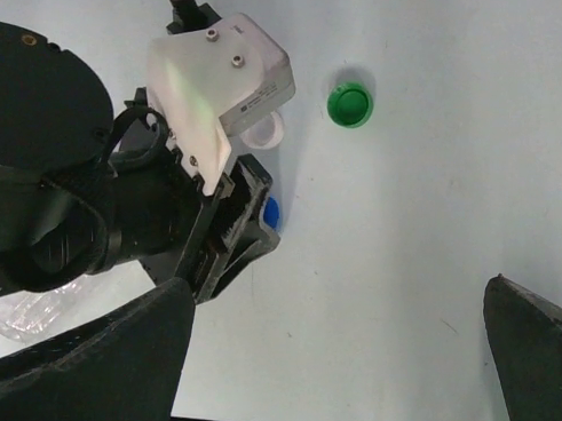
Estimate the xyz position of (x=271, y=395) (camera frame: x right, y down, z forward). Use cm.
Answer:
(-0.6, 14.1, 37.3)

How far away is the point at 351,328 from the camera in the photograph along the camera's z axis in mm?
344

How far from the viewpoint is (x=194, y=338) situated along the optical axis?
0.405 m

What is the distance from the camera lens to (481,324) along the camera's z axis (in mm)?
304

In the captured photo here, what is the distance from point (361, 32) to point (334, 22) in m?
0.021

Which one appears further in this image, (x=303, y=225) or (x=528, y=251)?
(x=303, y=225)

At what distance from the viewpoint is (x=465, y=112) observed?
30.7 centimetres

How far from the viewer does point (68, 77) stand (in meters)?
0.171

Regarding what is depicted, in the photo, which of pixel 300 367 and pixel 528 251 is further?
pixel 300 367

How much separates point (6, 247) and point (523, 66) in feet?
0.940

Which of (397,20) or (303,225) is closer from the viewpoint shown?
(397,20)

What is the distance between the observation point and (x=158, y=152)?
0.250 m

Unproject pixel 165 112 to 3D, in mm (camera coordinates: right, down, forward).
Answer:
(-52, -45, 235)

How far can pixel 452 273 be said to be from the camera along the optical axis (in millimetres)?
312

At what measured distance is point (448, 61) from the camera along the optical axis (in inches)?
12.26

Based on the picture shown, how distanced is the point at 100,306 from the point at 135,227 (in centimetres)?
23.9

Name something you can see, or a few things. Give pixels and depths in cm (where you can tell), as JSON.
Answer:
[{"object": "blue cap", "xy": [271, 214]}, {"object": "green cap", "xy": [349, 104], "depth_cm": 33.8}]

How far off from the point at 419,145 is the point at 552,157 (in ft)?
0.270
